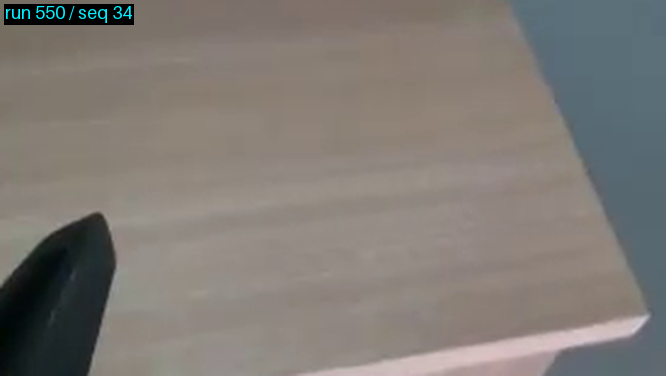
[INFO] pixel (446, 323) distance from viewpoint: 48.4 centimetres.
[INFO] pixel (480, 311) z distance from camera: 49.0 centimetres.
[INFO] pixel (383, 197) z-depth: 53.0 centimetres.
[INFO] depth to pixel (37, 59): 56.5 centimetres.
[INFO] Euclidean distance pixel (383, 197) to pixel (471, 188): 6.2 centimetres.
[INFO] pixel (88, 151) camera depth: 52.7 centimetres.
